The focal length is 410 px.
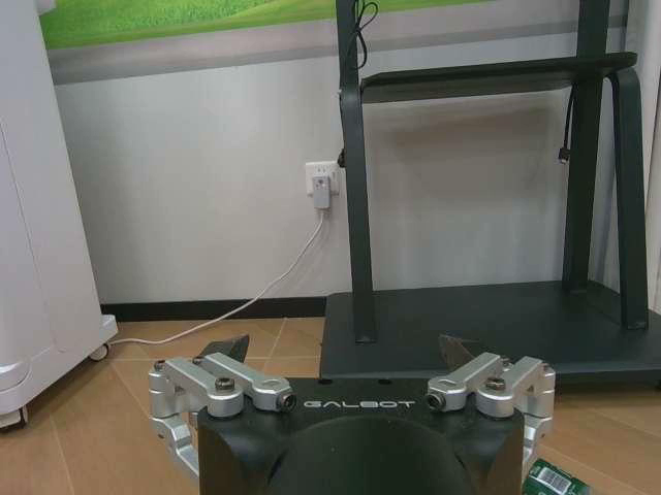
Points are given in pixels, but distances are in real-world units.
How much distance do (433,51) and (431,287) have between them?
1.992 ft

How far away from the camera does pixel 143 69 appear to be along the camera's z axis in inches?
41.26

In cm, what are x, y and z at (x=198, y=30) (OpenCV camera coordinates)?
(-31.8, -55.8, 101.3)

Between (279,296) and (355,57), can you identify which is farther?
(279,296)

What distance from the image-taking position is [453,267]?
3.618 feet

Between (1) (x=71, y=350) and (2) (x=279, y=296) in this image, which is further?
(2) (x=279, y=296)

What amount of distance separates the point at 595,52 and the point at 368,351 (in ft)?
2.58

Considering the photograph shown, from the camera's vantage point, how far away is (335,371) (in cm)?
70.3

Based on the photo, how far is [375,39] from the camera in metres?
0.99

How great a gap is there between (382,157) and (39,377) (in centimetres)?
88.9

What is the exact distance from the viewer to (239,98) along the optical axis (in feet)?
3.43

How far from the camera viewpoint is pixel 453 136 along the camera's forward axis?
3.352 ft

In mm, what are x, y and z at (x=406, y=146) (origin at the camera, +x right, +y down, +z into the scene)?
(209, -268, 1038)

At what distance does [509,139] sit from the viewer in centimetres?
101.3

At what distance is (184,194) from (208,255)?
0.599 ft

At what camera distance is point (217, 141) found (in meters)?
1.08

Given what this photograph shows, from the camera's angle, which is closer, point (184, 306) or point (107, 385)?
point (107, 385)

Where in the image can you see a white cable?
(249, 303)
